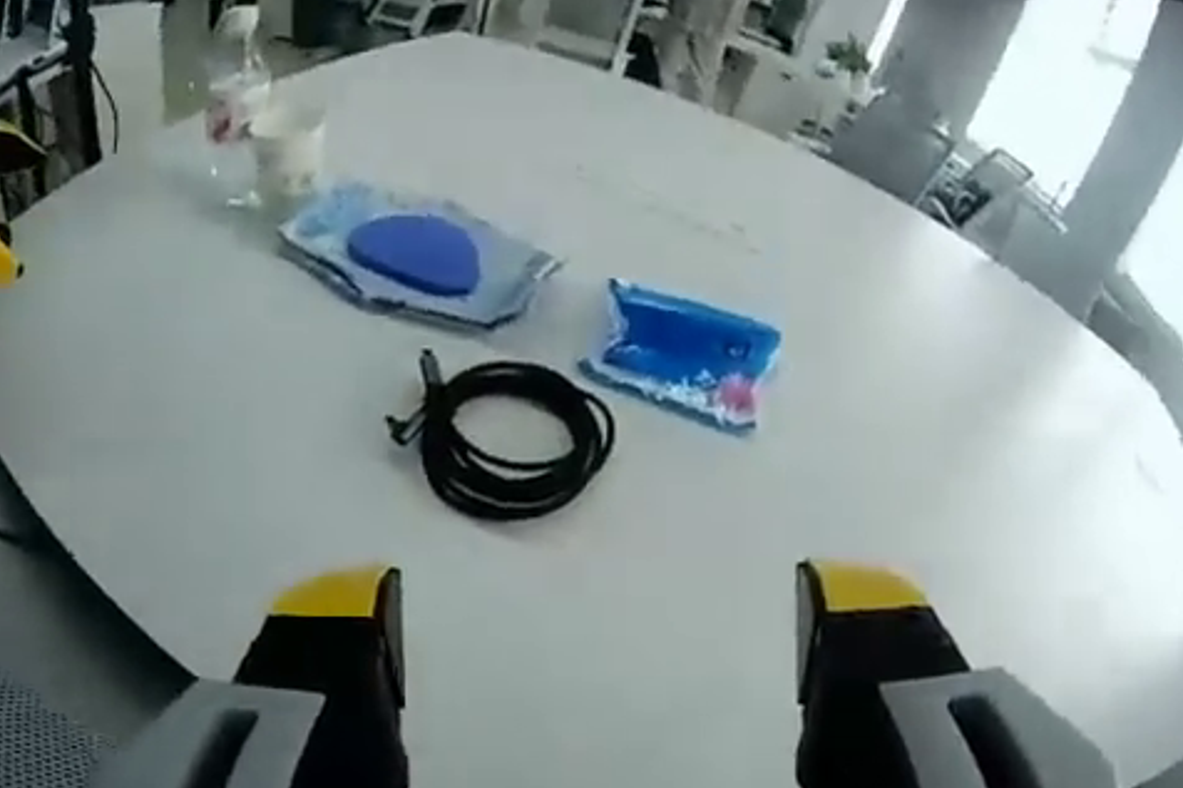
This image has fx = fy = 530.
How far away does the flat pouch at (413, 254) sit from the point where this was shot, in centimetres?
Estimated at 37 centimetres.

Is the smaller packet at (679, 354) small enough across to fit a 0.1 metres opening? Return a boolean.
True

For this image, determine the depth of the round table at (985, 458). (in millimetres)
Roughly 407 millimetres from the viewpoint.

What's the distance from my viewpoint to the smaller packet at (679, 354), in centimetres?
Looks like 37 centimetres.

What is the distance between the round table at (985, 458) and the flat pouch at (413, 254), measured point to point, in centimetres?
Approximately 55 centimetres.

